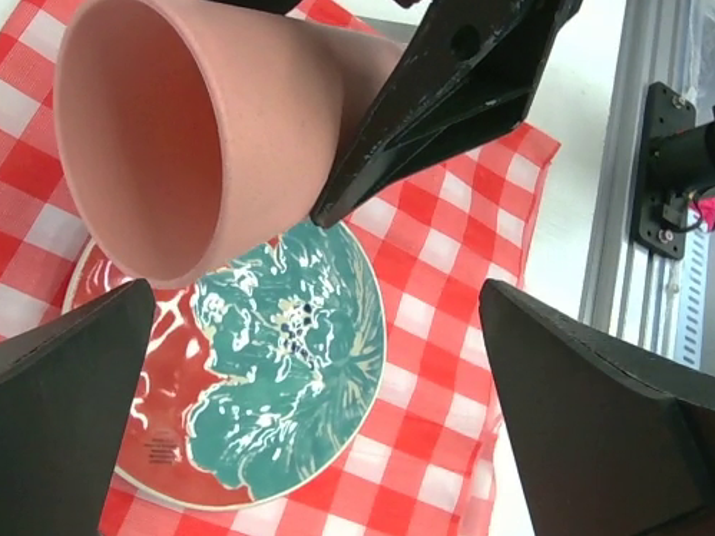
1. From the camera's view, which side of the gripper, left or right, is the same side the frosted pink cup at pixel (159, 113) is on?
left
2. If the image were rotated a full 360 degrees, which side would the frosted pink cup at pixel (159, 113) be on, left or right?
left
